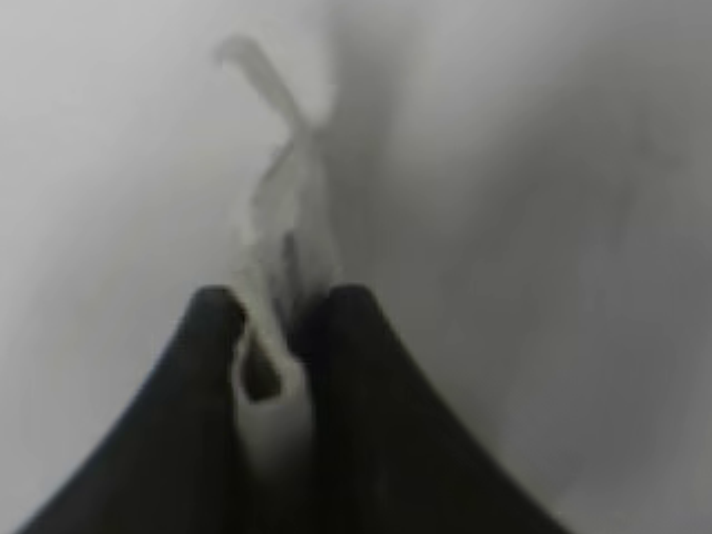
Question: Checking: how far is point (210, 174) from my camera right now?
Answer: 5 in

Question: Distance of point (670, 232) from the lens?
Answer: 6 in

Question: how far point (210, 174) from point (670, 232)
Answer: 2 in

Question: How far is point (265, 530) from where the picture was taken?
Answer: 4 in

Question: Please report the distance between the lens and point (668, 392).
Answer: 6 in

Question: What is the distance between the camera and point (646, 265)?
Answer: 6 in

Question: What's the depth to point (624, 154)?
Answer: 5 in

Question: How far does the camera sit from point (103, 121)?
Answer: 5 in

